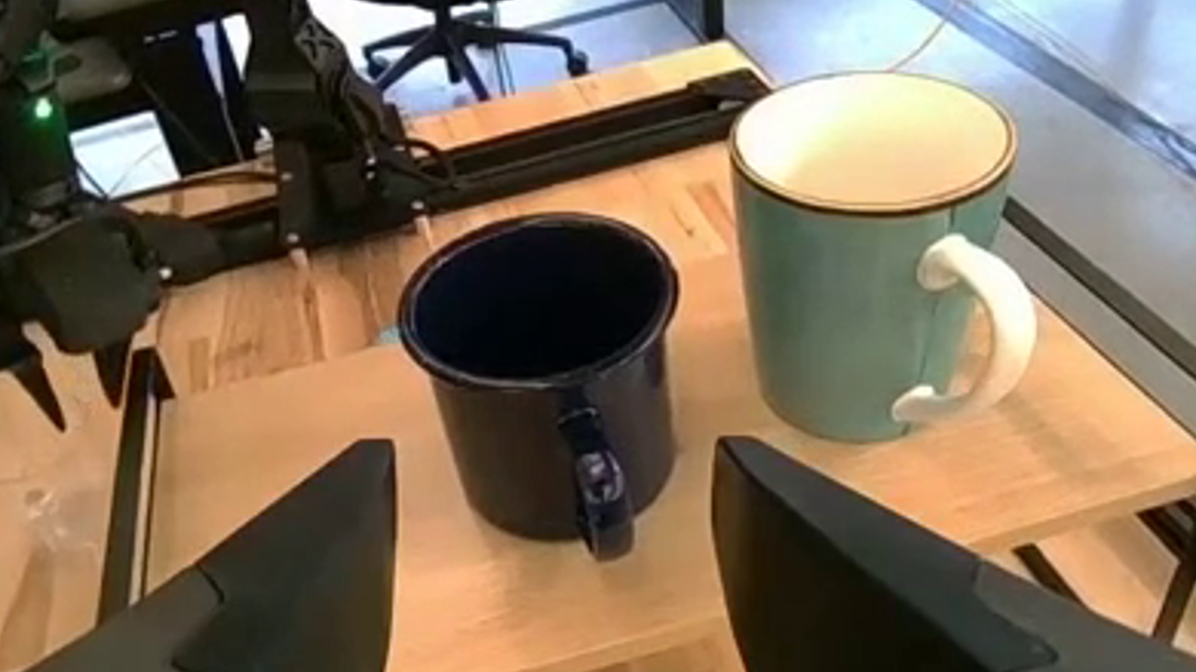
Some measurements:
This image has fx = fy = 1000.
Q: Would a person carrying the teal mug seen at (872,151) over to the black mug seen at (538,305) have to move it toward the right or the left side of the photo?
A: Left
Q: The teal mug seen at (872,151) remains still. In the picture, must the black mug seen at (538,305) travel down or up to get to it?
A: Up
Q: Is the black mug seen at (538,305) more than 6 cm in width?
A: Yes
